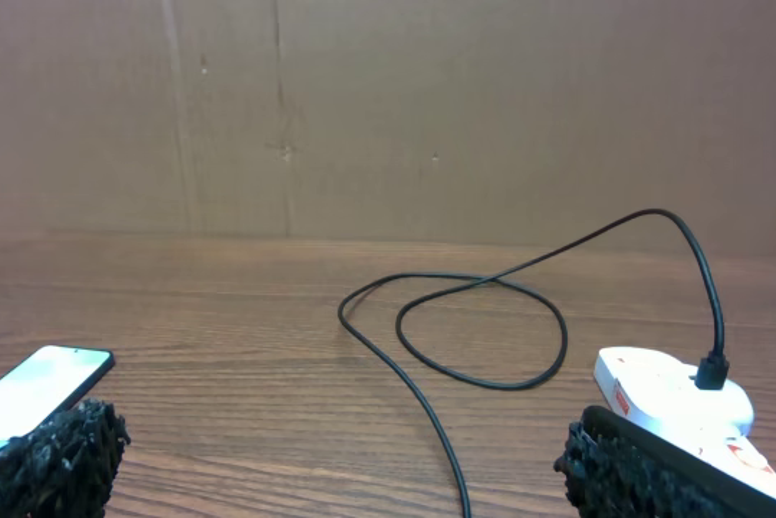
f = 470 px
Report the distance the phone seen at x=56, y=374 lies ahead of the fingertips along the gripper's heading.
233 millimeters
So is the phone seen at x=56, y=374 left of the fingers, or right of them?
left
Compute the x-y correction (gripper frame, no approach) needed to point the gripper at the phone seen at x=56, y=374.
244 millimeters left; 175 millimeters down
